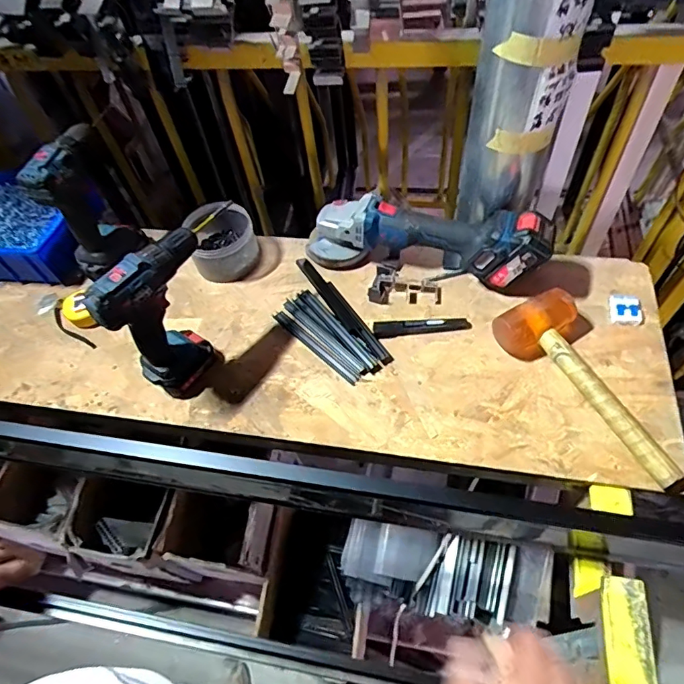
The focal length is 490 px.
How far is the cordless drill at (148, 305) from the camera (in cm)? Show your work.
Endpoints: (180, 226), (179, 399)
Actual size ≈ 23.8 cm
Apparent size = √((180 − 179)² + (399 − 226)²) = 173 px
Depth = focal length × actual size ÷ apparent size = 490 × 23.8 ÷ 173 = 67.4 cm
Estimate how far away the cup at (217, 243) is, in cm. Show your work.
Endpoints: (209, 203), (235, 281)
Actual size ≈ 14.5 cm
Apparent size = √((235 − 209)² + (281 − 203)²) = 82 px
Depth = focal length × actual size ÷ apparent size = 490 × 14.5 ÷ 82 = 86.6 cm
